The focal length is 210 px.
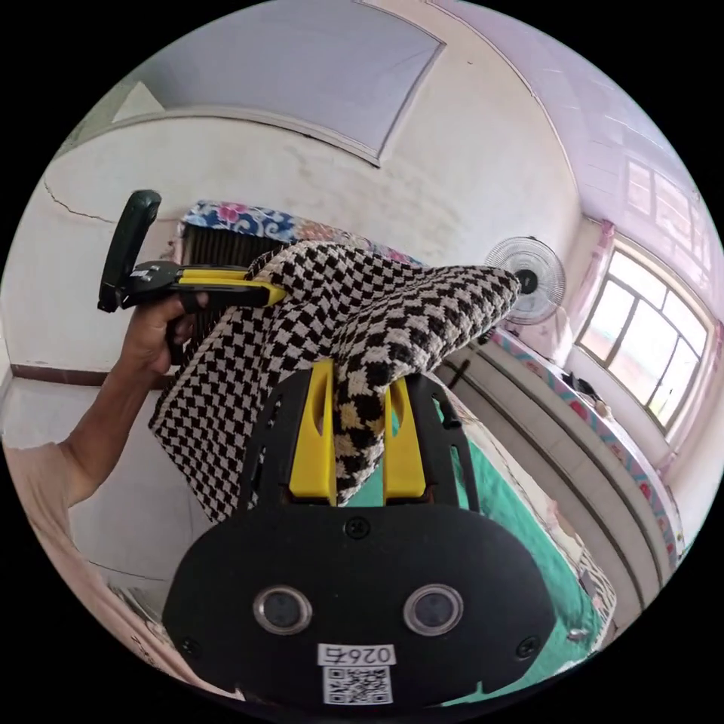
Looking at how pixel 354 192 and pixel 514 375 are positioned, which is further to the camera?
pixel 514 375

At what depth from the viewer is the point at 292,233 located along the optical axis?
63.1 cm

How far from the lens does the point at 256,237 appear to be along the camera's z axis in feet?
1.91

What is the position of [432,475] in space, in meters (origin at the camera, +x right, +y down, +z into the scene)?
(0.023, 0.036, 0.063)

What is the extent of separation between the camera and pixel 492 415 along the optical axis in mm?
1363

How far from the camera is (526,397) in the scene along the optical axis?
1191 millimetres

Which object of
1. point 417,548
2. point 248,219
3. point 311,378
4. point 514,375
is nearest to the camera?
point 417,548

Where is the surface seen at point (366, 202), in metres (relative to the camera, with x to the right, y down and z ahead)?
(0.010, -0.728, 0.780)

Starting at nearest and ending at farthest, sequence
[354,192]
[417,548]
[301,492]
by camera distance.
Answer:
1. [417,548]
2. [301,492]
3. [354,192]

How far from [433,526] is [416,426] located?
0.04 m

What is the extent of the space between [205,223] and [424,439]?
81.2cm

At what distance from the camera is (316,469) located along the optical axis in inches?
2.59

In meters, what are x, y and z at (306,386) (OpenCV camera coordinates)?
(-0.027, 0.009, 0.097)

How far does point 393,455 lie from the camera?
0.07 m

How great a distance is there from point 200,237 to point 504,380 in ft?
5.97

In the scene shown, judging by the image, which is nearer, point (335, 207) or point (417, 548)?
point (417, 548)

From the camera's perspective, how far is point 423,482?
0.06 metres

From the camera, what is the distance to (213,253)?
1.755ft

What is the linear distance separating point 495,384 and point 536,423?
1.347ft

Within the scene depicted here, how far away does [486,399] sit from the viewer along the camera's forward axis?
55.39 inches

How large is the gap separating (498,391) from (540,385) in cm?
30.9

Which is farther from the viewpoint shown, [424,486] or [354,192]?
[354,192]

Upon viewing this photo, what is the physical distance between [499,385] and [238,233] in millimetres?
1709
